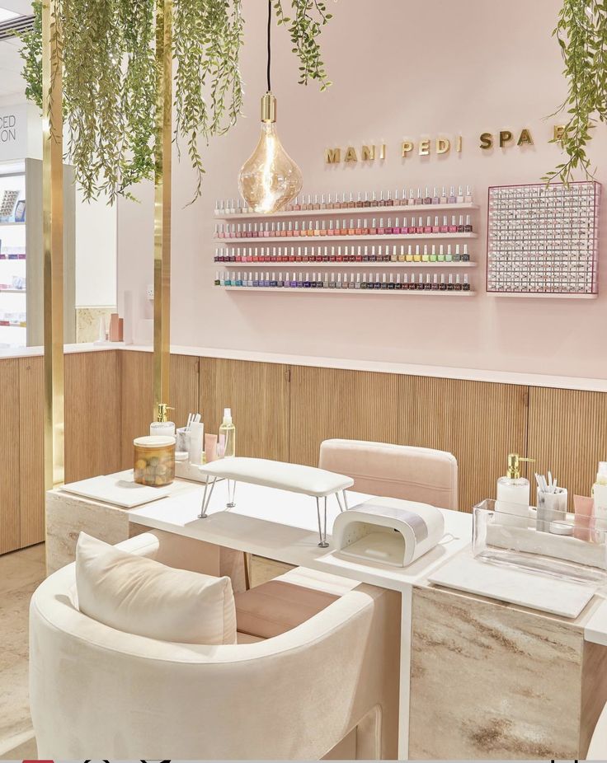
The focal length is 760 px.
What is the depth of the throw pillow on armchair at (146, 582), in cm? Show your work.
Opposite edges: (75, 574), (236, 623)
Actual size ~ 34.2 cm
Size in the image = sqrt((236 - 75)**2 + (623 - 574)**2) = 168 px
Distance from the camera = focal length * actual size / size in the image = 760 * 34.2 / 168 = 154.7 cm
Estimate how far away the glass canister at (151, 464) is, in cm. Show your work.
Opposite edges: (154, 435), (154, 487)
Actual size ~ 17.5 cm
Size in the image = 487 - 435 = 52 px
Distance from the camera = focal length * actual size / size in the image = 760 * 17.5 / 52 = 255.8 cm
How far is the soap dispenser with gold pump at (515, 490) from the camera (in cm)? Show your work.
Opposite edges: (516, 454), (511, 526)
Actual size ~ 18.3 cm
Size in the image = sqrt((516 - 511)**2 + (526 - 454)**2) = 72 px
Distance from the camera = focal length * actual size / size in the image = 760 * 18.3 / 72 = 193.2 cm
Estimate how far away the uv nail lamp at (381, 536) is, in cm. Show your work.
Opposite edges: (334, 521), (441, 540)
Actual size ~ 28.0 cm
Size in the image = sqrt((441 - 334)**2 + (540 - 521)**2) = 109 px
Distance from the camera = focal length * actual size / size in the image = 760 * 28.0 / 109 = 195.2 cm
